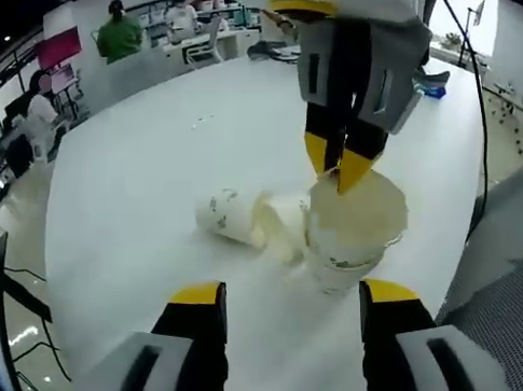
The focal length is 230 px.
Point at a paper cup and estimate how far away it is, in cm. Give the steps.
Pixel: (225, 212)
Edges: (229, 237), (233, 189)
Size in the image = √((233 − 229)² + (237 − 189)²) = 48 px
Physical size ≈ 5.8 cm
Depth = focal length × physical size / size in the image = 230 × 5.8 / 48 = 27.8 cm
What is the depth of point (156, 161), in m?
0.42
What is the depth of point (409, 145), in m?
0.44
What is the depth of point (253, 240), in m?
0.26
